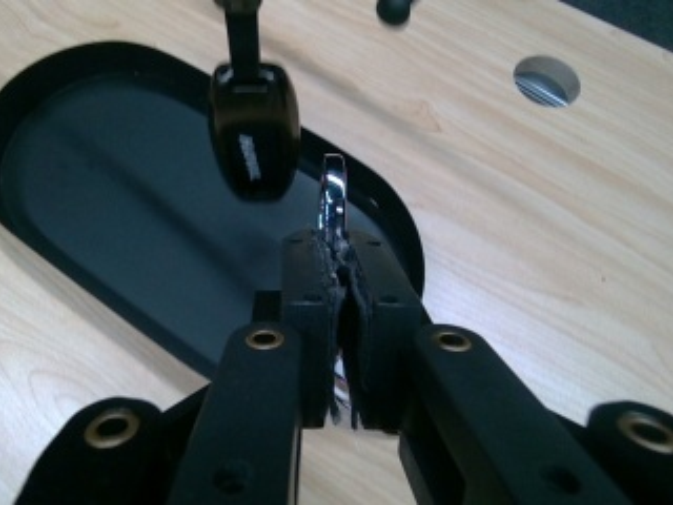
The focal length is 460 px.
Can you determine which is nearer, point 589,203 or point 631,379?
point 631,379

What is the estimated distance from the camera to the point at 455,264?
296 millimetres

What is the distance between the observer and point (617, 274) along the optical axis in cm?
30.6

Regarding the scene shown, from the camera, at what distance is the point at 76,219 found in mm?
276

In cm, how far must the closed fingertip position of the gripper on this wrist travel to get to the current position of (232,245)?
18.0

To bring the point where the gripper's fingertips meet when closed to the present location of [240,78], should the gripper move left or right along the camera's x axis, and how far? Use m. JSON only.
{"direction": "left", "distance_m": 0.040}

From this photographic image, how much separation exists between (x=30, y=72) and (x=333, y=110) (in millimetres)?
206

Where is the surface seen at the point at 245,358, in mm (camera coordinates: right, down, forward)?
(-14, 16, 67)

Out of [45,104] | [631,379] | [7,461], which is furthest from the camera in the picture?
[45,104]

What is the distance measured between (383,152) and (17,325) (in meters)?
0.256

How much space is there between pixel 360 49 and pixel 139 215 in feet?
0.685

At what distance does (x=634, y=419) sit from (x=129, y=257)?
0.267 m

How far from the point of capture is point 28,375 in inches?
9.48

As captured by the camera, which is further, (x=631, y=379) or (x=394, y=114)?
(x=394, y=114)

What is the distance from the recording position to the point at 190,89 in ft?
1.015

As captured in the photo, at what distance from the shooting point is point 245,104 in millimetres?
197

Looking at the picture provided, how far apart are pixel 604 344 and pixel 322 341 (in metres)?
0.266

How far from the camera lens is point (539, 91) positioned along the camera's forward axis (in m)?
0.363

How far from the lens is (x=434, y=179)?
0.318 m

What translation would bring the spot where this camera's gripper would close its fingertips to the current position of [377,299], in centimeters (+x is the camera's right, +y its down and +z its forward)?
(0.9, 0.2, -3.4)

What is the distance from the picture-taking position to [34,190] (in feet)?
0.920

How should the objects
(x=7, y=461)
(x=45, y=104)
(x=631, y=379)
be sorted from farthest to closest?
(x=45, y=104)
(x=631, y=379)
(x=7, y=461)

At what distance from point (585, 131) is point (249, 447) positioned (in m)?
0.368

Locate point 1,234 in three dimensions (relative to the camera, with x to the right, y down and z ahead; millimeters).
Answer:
(-212, -11, 269)

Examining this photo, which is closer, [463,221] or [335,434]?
[335,434]

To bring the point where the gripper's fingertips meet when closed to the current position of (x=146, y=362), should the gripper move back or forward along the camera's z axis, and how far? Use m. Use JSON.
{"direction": "forward", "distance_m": 0.138}

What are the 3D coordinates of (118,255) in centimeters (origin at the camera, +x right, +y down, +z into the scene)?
(-13.5, 0.2, 27.1)
